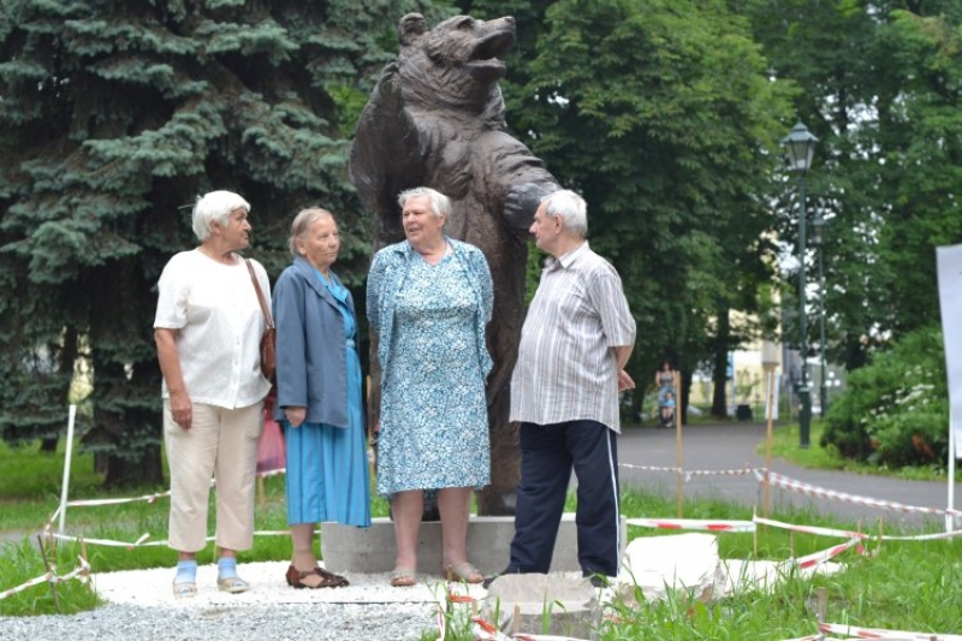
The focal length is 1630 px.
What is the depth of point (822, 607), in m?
5.551
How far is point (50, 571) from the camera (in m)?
7.211
